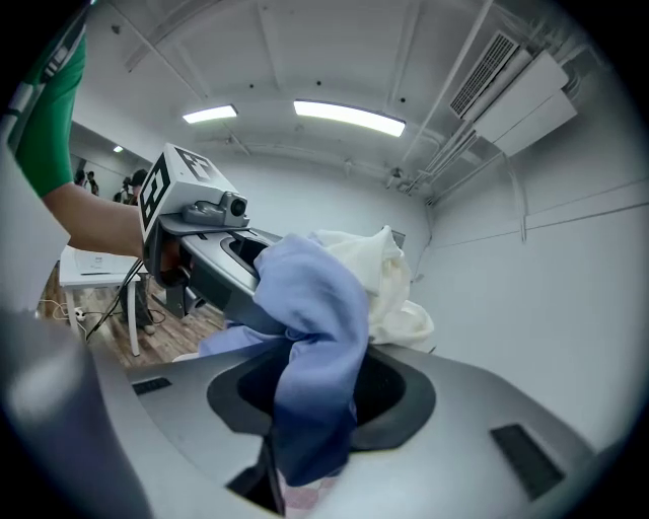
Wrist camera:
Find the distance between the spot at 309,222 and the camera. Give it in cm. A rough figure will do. approximately 270cm
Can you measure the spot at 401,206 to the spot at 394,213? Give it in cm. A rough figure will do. approximately 19cm
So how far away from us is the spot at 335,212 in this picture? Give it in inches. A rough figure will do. approximately 104in
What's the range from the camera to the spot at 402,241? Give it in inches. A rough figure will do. approximately 100in
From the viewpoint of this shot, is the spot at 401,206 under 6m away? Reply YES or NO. YES
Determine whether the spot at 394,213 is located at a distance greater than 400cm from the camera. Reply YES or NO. NO
